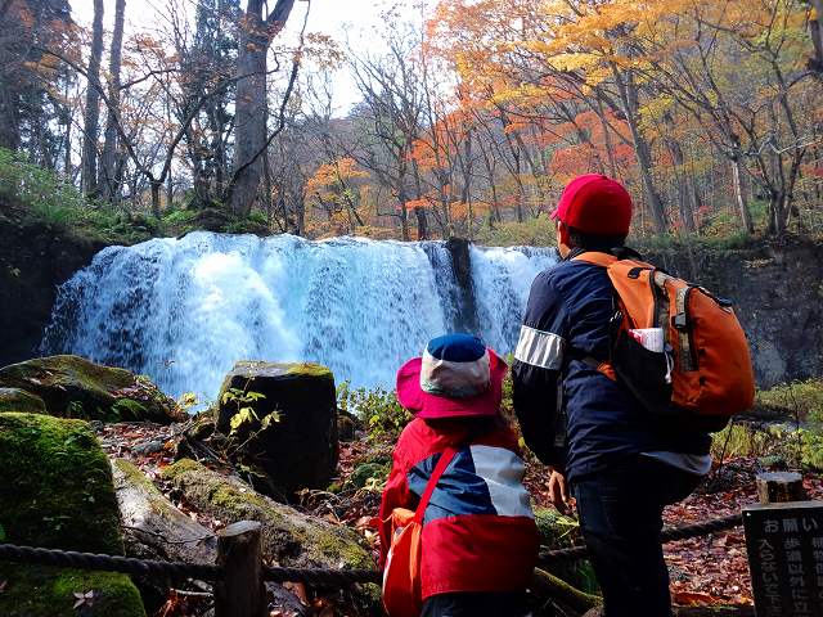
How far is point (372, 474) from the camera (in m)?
4.83
